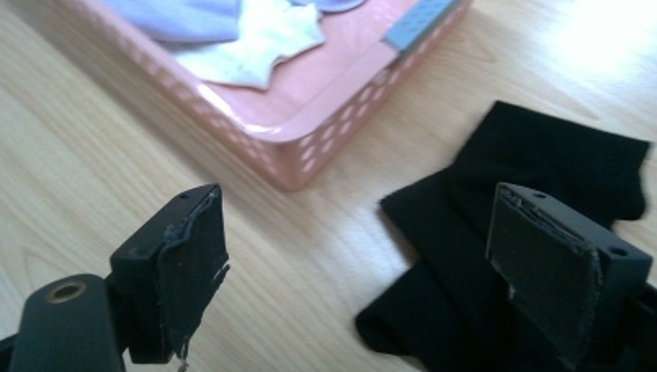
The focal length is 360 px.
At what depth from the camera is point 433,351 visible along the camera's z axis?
17.2 cm

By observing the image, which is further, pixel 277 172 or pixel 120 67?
pixel 120 67

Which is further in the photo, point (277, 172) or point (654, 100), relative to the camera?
point (654, 100)

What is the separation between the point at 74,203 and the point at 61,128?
57mm

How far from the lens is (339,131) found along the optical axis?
0.637 feet

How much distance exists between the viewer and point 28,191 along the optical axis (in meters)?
0.216

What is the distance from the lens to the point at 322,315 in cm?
18.6

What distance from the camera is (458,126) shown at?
0.731 feet

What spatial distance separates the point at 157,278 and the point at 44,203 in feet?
0.674

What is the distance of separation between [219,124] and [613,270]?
19.6 cm

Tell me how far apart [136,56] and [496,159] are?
8.66 inches

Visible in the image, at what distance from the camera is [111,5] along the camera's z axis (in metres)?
0.219

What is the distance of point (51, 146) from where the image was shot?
22.7cm

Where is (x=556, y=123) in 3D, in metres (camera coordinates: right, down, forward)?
(0.125, -0.035, 0.194)

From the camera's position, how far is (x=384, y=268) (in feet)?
0.634

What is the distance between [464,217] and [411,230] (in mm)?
29

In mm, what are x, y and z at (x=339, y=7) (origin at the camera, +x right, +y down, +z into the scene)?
(8, -128, 252)

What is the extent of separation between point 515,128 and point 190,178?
0.189 meters

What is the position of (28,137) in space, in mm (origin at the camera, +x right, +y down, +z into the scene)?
(-197, -32, 230)

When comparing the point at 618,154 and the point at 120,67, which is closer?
the point at 618,154

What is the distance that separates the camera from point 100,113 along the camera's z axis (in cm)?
23.4
